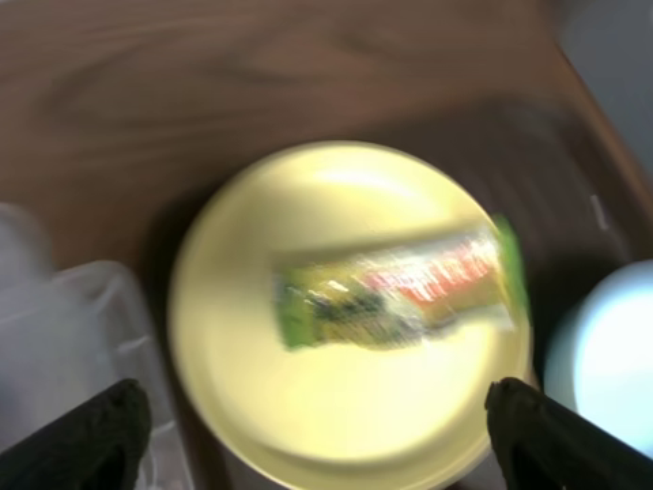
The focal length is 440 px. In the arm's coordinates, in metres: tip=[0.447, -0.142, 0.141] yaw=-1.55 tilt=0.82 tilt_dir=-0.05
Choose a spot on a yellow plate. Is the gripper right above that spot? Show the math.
Yellow plate: pixel (338, 415)
Where the gripper would land: (292, 408)
Offset right in the image ≈ 0.024 m
Offset up in the image ≈ -0.003 m
Image right, in the arm's axes = (cos(yaw), sin(yaw)) = (cos(-1.55), sin(-1.55)) = (0.021, -1.000)
Image up, in the arm's axes = (-sin(yaw), cos(yaw)) = (1.000, 0.021)
Move = offset right * image right + offset up * image up = 0.024 * (0.021, -1.000) + (-0.003) * (1.000, 0.021) = (-0.002, -0.024) m
Goal = tip + move = (0.447, -0.142) + (-0.002, -0.024) = (0.445, -0.166) m
Length of the move = sqrt((-0.002)^2 + (-0.024)^2) = 0.024 m
Lined up (within 0.02 m)? 0.024 >= 0.02, so no
